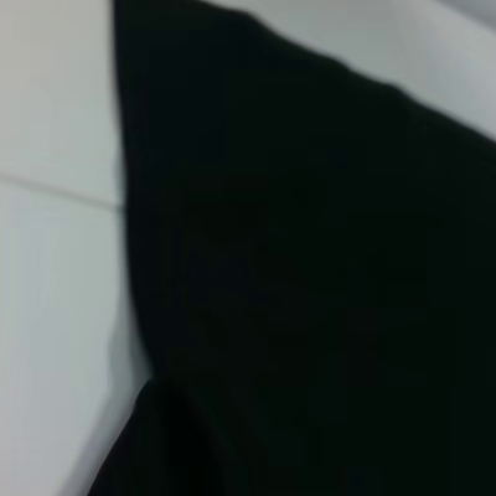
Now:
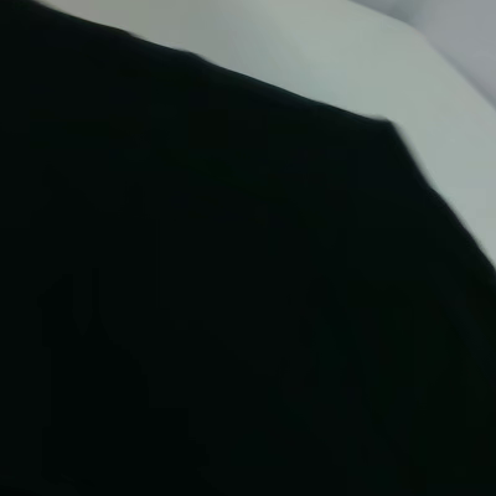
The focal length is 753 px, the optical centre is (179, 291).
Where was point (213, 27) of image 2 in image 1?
[447, 63]
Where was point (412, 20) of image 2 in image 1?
out of view
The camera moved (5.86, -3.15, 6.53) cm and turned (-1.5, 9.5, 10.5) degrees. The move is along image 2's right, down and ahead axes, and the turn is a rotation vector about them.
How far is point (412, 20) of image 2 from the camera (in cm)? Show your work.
Same point in image 1: out of view, so can't triangulate
Depth by eye ≈ 110.2 cm
